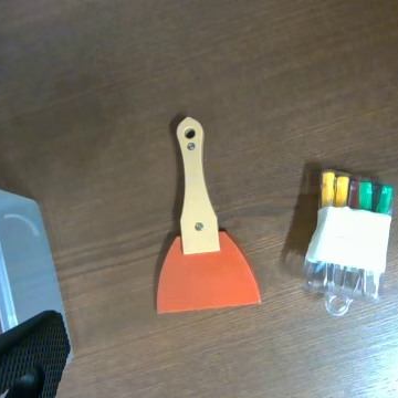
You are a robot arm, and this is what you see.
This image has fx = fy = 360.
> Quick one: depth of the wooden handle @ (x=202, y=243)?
about 33.2 centimeters
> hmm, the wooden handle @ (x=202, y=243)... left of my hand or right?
left
